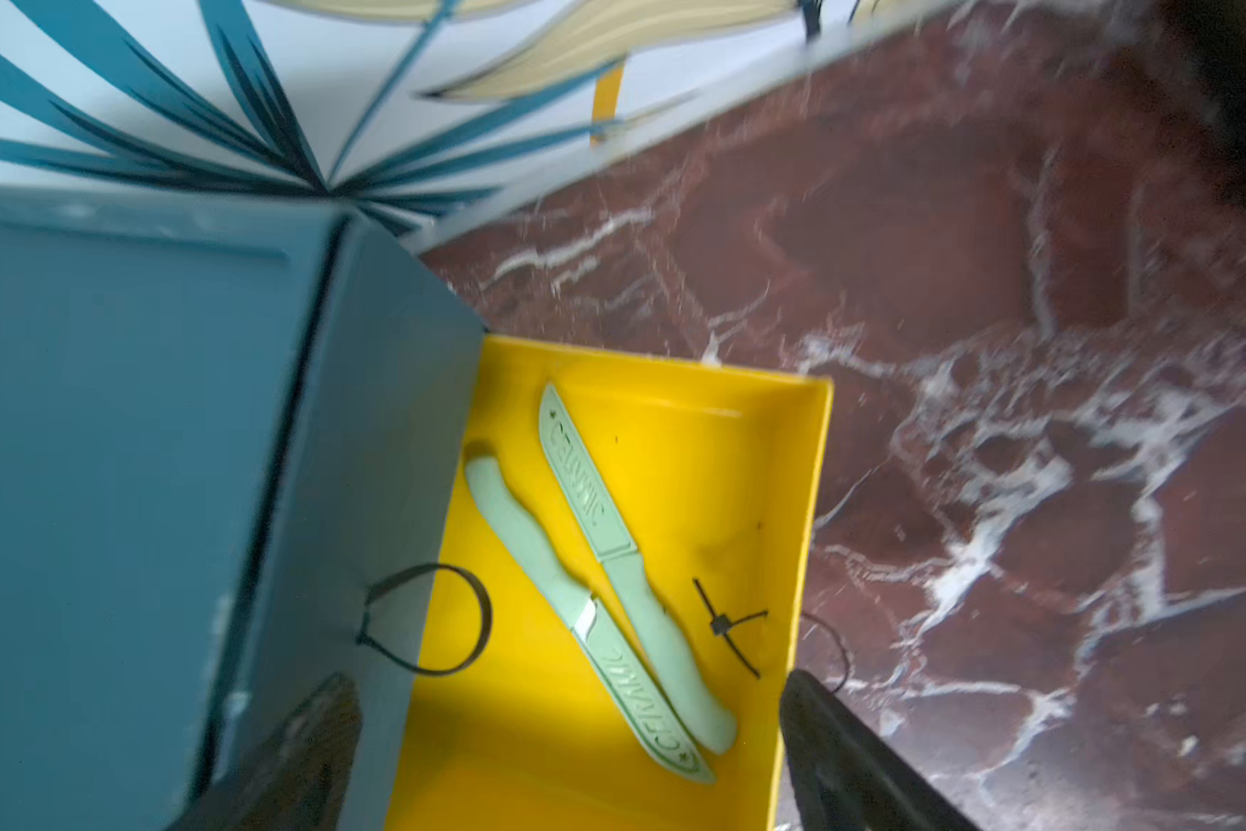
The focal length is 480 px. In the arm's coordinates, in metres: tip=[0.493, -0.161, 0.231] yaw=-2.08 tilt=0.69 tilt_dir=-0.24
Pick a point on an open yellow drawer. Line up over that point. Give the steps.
Open yellow drawer: at (798, 477)
Going straight down, the gripper lands at: (625, 596)
Gap right in the image ~ 0.066 m
Gap up in the image ~ 0.045 m
Image right, in the arm's axes = (cos(yaw), sin(yaw)) = (cos(-2.08), sin(-2.08)) = (-0.487, -0.873)
Image up, in the arm's axes = (-sin(yaw), cos(yaw)) = (0.873, -0.487)
Move = gap right * image right + gap up * image up = 0.066 * (-0.487, -0.873) + 0.045 * (0.873, -0.487) = (0.007, -0.080) m
Target = tip + move = (0.493, -0.161) + (0.007, -0.080) = (0.500, -0.241) m
Distance to move = sqrt(0.007**2 + (-0.080)**2) = 0.080 m
Lined up already (within 0.02 m)? 0.080 >= 0.02, so no
